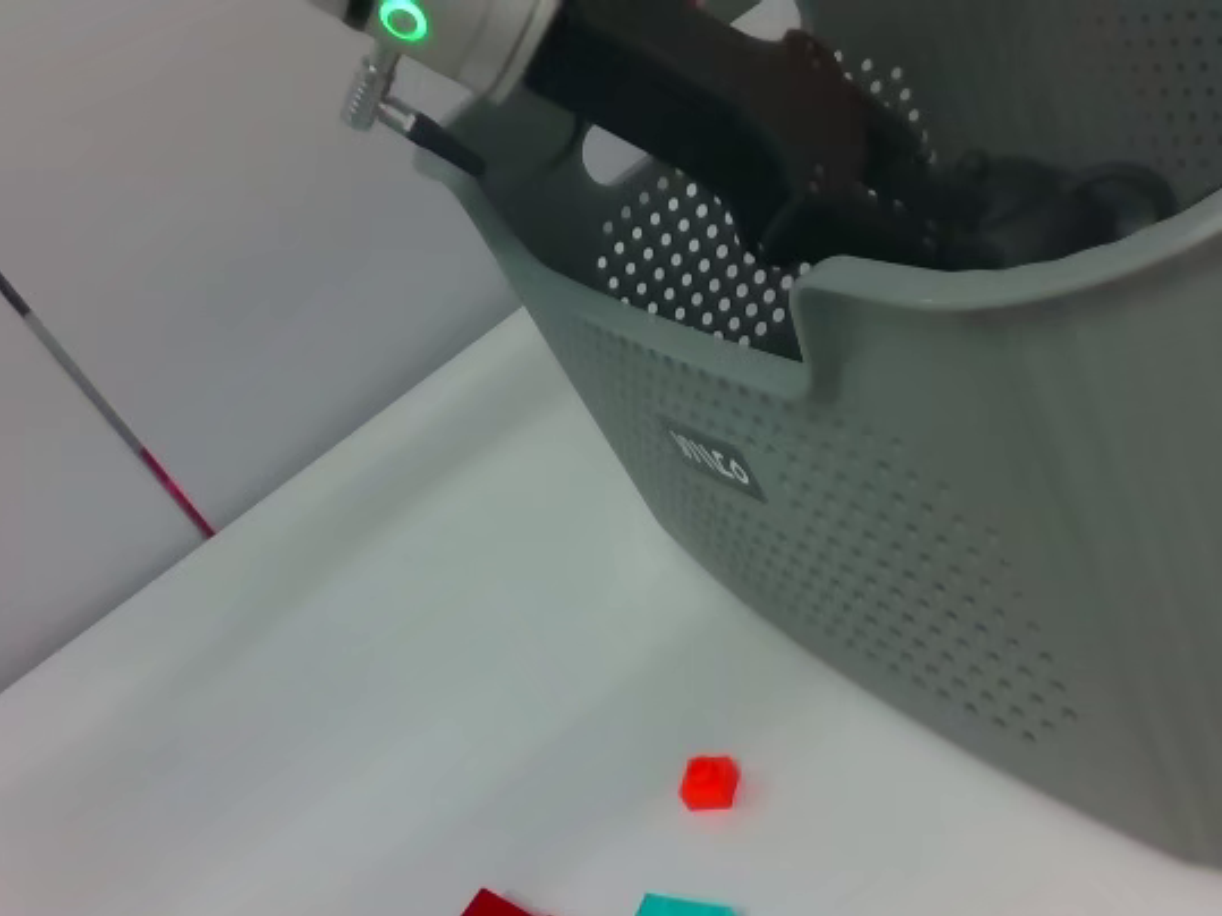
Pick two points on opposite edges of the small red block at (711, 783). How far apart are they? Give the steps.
True span ≈ 2.0 cm
Opposite edges: (681, 783), (740, 783)
Apparent span = 740 - 681 = 59 px
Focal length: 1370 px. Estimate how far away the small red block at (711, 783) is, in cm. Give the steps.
Distance = focal length × true span / apparent span = 1370 × 2.0 / 59 = 46.4 cm
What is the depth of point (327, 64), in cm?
79.4
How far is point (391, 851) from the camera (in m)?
0.53
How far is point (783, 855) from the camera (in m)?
0.43
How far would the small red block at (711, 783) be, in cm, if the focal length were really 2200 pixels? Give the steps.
Distance = focal length × true span / apparent span = 2200 × 2.0 / 59 = 74.6 cm
